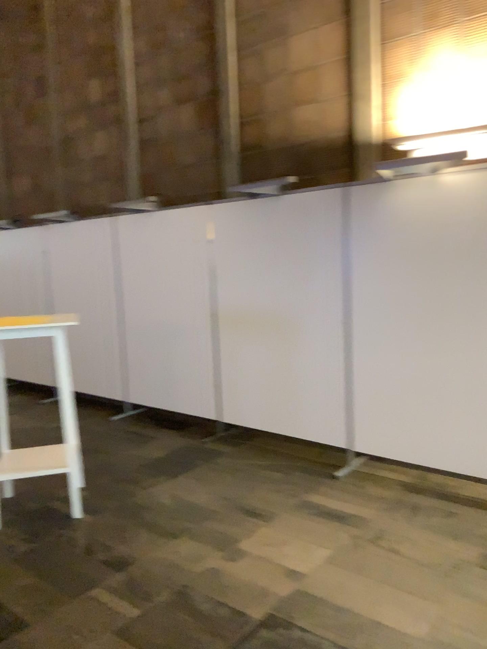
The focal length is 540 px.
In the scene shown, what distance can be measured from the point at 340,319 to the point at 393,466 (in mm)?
1093

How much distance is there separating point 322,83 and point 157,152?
176cm

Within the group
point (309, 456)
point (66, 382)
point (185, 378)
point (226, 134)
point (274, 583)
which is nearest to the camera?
point (274, 583)

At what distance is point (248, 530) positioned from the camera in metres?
2.97

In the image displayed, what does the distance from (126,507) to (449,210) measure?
2.62 m

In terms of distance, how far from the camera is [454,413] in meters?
3.27

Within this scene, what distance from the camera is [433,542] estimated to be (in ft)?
9.05

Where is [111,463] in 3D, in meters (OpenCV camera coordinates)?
(-0.98, 1.04, 3.97)

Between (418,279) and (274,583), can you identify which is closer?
(274,583)

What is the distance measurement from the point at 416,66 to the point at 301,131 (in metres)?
0.90

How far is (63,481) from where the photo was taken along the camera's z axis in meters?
3.72

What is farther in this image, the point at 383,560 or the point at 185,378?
the point at 185,378

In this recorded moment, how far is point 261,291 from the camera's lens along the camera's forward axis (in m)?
4.09

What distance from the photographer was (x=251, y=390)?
14.1 ft

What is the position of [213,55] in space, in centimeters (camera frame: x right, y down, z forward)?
(-26, -220, 443)

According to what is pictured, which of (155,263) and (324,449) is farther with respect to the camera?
(155,263)

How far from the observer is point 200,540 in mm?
2881

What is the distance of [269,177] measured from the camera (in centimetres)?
423

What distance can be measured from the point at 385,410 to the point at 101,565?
1.97 meters

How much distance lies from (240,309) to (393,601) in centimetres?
242

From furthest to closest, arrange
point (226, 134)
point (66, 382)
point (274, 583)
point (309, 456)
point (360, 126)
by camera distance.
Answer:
point (226, 134)
point (309, 456)
point (360, 126)
point (66, 382)
point (274, 583)

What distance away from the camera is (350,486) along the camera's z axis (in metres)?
3.46

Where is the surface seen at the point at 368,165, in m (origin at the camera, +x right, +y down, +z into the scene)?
(0.84, -1.07, 3.65)
